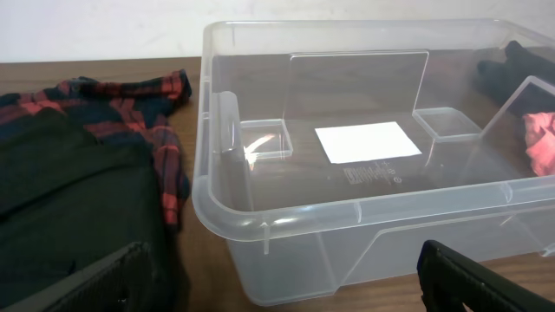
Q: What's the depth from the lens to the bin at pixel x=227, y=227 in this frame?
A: 0.132 m
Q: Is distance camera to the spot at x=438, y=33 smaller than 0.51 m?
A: yes
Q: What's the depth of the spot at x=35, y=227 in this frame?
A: 0.247 m
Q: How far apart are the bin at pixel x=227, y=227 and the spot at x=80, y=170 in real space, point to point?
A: 0.241 m
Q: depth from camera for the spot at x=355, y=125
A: 0.395 m
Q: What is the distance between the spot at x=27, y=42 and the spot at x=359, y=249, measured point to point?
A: 0.662 m
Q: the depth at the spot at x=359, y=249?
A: 0.176 m
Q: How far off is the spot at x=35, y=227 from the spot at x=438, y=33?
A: 0.468 m
